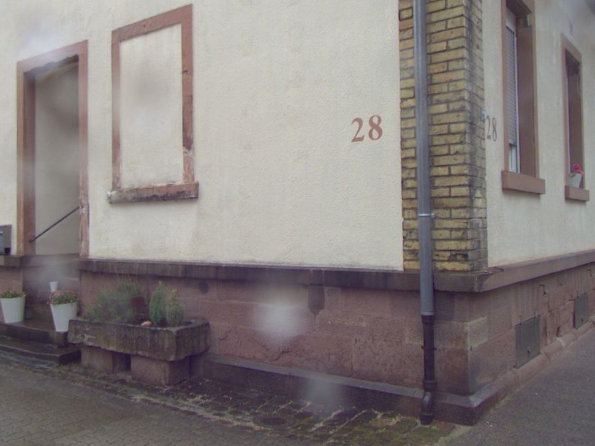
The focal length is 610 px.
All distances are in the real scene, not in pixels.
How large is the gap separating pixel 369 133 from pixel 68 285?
5350mm

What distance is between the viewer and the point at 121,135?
23.3ft

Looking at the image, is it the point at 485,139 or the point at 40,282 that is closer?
the point at 485,139

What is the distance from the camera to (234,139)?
620 centimetres

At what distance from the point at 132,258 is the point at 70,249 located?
236 centimetres

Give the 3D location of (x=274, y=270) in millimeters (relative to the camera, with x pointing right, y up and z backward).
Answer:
(-229, -432, -5798)

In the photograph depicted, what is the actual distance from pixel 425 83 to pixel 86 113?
4.46 metres

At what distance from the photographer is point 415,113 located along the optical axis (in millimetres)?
5128

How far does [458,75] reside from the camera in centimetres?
496

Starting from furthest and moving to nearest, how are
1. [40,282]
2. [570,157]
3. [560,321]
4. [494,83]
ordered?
[570,157], [40,282], [560,321], [494,83]

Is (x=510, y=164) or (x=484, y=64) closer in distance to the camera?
(x=484, y=64)

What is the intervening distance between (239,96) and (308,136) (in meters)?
0.93

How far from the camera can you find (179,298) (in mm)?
6500

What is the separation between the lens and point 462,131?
495cm

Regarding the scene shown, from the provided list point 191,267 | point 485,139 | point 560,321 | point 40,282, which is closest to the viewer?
point 485,139

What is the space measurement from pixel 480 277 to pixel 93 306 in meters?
3.94

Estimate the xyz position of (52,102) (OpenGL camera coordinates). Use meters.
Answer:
(-3.69, 1.77, -8.74)

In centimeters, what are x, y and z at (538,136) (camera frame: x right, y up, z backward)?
(255, 90, -700)

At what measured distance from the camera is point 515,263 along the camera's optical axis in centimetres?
580

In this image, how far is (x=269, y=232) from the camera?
5962mm

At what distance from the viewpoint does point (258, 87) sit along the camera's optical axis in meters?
6.05

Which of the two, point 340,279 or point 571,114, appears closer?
point 340,279

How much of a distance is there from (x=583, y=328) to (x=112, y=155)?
6261 mm
